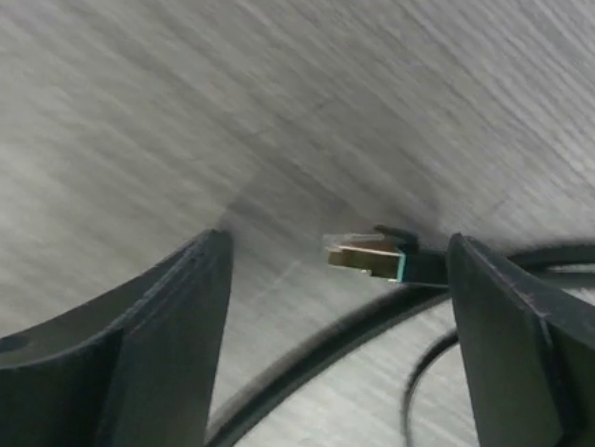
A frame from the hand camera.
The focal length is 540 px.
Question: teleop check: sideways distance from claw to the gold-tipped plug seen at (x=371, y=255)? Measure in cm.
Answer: Right 0.9 centimetres.

